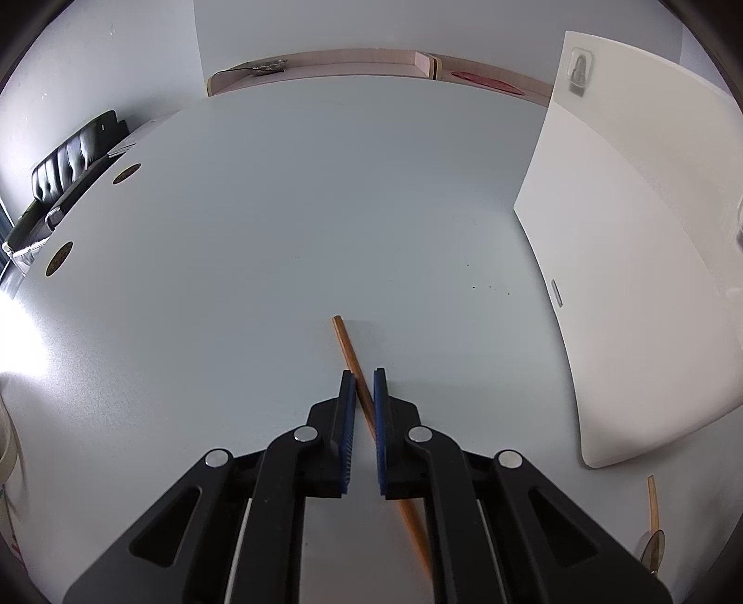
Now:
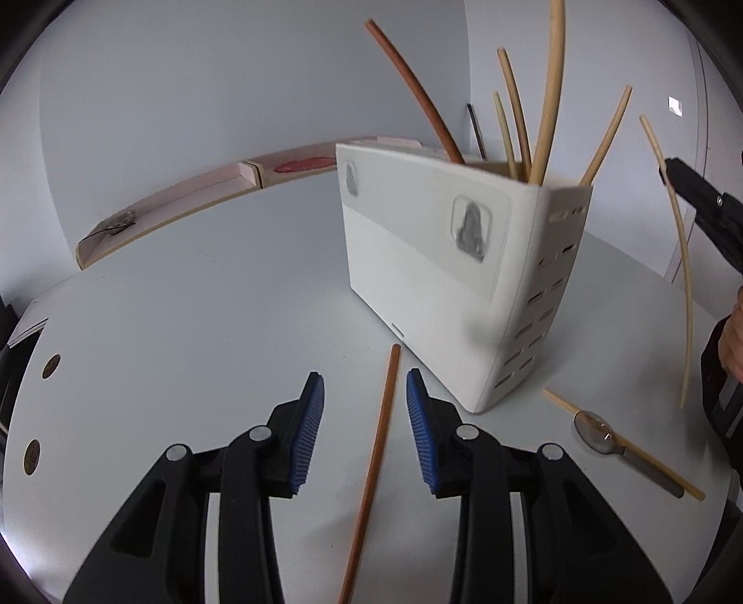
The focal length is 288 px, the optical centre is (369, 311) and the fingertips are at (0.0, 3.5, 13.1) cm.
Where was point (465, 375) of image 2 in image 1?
[609, 411]
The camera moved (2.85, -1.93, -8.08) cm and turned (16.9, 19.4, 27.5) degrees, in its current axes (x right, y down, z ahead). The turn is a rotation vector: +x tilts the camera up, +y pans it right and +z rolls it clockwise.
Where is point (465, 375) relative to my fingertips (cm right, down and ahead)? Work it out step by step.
In image 1: (609, 411)
Lens distortion: too large to triangulate
Depth ~ 19.0 cm
Right of the camera ~ 6.7 cm
Down from the camera ~ 4.4 cm
Offset = (right, down, depth) - fingertips = (6.7, 4.4, 19.0) - (0.0, 3.5, 13.1) = (6.7, 0.9, 5.9) cm
Would closing now pinch that exact spot? no
